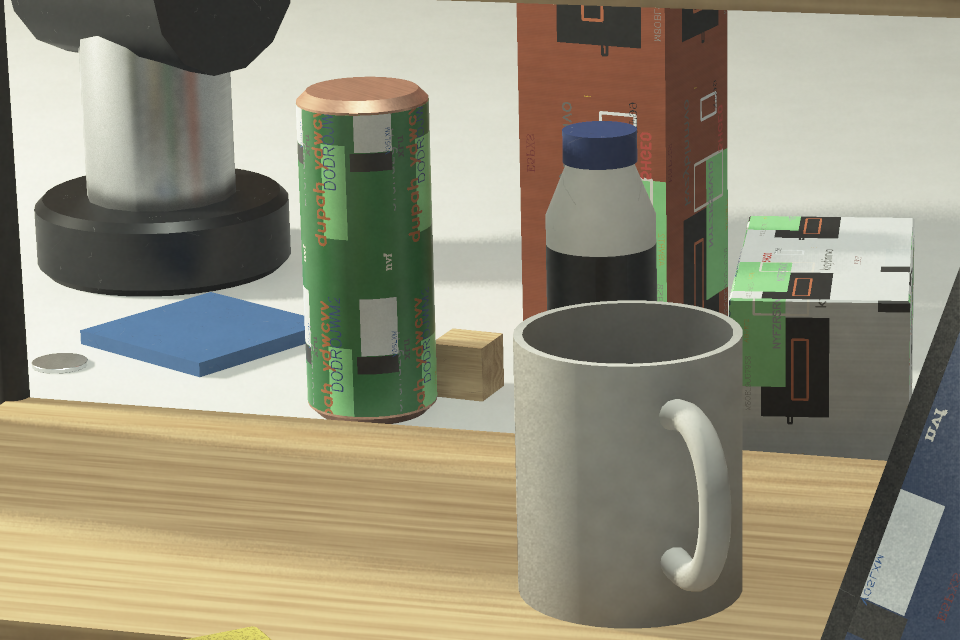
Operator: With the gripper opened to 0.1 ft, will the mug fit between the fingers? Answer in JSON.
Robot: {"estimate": false}
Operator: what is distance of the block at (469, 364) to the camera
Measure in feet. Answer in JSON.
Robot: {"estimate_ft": 4.3}
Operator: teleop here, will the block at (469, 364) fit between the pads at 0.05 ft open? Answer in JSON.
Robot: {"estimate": false}
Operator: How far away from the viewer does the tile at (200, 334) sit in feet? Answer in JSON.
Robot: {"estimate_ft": 4.6}
